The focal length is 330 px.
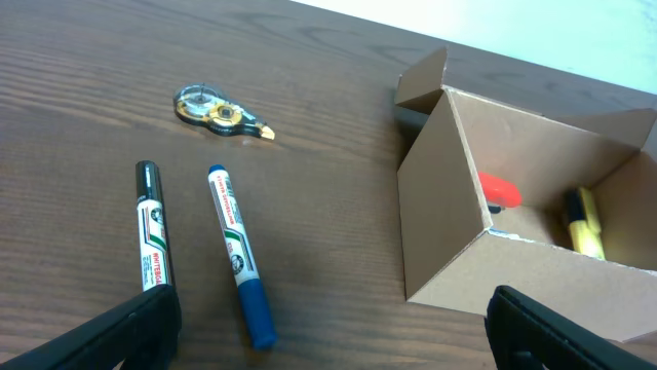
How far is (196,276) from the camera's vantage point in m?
0.215

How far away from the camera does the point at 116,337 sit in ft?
0.227

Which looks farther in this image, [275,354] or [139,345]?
[275,354]

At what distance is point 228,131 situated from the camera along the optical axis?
29.9cm

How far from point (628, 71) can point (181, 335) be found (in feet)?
2.943

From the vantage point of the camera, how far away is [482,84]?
520 millimetres

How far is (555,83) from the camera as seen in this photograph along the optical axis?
0.604 metres

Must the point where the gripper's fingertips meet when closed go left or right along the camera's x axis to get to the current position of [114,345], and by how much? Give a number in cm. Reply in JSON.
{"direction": "left", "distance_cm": 4.4}

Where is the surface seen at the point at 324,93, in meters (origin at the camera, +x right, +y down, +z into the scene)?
(-0.007, -0.108, 0.388)

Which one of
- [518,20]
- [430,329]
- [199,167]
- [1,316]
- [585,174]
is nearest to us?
[1,316]

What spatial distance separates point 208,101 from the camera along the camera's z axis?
1.000ft

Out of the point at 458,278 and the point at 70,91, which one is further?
the point at 70,91

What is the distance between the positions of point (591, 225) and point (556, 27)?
46.6cm

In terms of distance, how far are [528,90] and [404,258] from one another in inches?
17.59

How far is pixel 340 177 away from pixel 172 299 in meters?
0.224

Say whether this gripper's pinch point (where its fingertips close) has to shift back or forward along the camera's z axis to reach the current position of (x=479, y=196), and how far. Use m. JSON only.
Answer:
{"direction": "forward", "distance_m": 0.089}

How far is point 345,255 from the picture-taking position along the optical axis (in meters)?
0.255

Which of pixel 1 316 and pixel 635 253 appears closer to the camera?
pixel 1 316

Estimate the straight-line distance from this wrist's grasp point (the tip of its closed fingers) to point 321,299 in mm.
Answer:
140

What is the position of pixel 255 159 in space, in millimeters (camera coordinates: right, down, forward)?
(-67, -23, 293)

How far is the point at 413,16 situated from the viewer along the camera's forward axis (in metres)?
0.572

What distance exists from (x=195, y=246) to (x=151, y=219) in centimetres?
3.3

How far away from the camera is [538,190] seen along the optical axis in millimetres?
337

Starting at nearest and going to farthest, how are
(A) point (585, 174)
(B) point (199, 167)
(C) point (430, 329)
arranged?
(C) point (430, 329), (B) point (199, 167), (A) point (585, 174)

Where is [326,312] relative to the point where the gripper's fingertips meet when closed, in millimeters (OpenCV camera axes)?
(-2, 51, 127)

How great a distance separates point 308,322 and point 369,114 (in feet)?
0.807

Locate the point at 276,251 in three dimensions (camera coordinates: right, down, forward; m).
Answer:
(-0.040, 0.047, 0.242)
